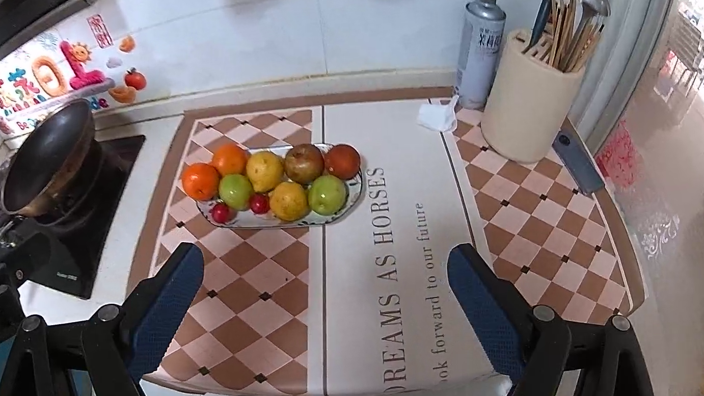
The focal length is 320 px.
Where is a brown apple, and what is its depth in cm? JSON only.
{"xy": [305, 160], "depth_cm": 48.0}
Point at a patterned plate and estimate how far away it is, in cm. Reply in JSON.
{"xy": [245, 220], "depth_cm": 48.3}
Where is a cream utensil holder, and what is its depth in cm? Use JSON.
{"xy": [531, 98], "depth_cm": 40.8}
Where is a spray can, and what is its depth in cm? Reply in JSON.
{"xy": [483, 27], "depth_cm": 46.4}
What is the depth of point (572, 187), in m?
0.450
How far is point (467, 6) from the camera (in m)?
0.480
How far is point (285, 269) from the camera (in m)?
0.436
